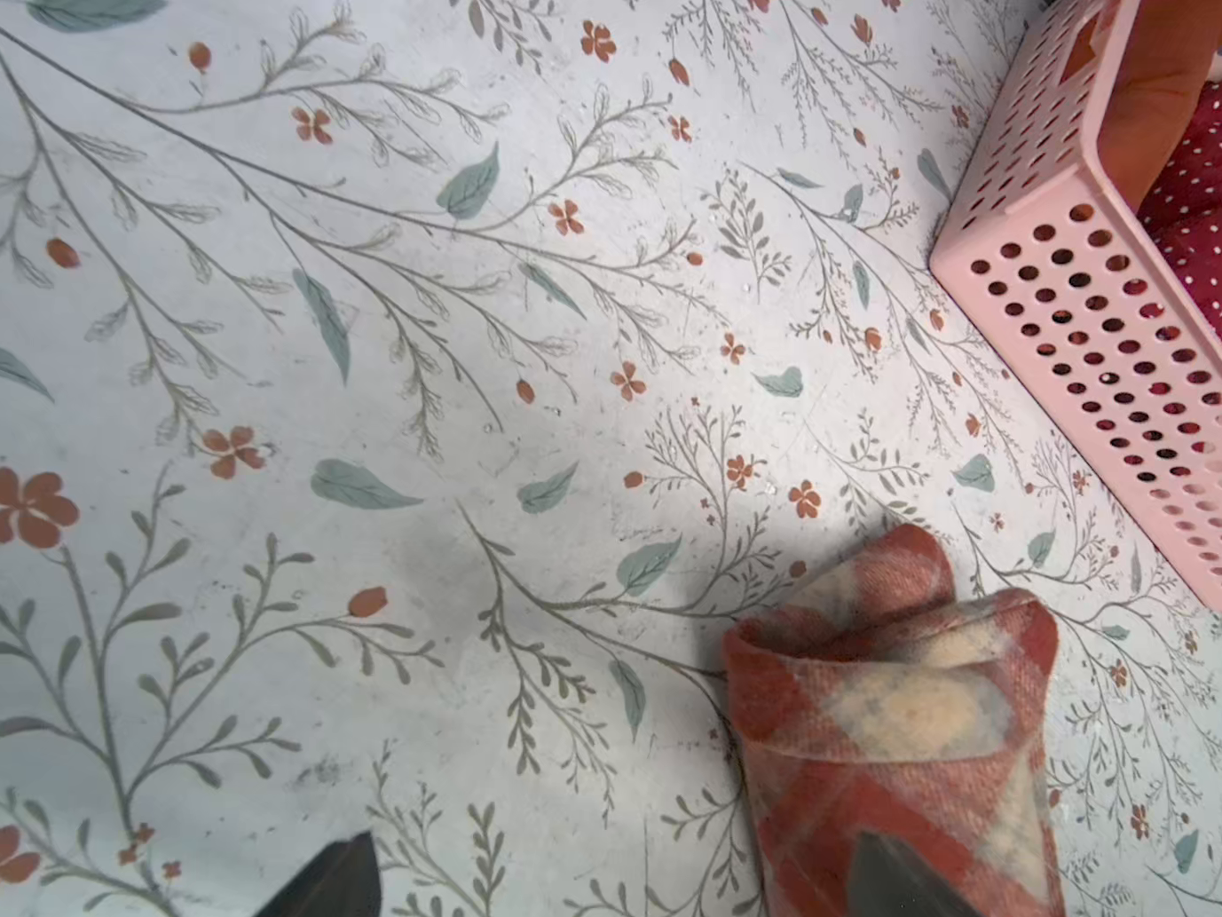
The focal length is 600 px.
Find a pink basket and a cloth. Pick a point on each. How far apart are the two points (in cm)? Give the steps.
Pink basket: at (1208, 430), depth ~ 30.3 cm
Cloth: at (883, 681), depth ~ 18.9 cm
Difference across the image ~ 23.7 cm
Depth difference = 30.3 - 18.9 = 11.4 cm
Total distance = sqrt(difference across the image**2 + depth difference**2) = sqrt(23.7**2 + 11.4**2) = 26.3 cm
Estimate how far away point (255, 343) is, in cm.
17.5
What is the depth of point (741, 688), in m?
0.203
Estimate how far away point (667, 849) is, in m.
0.208
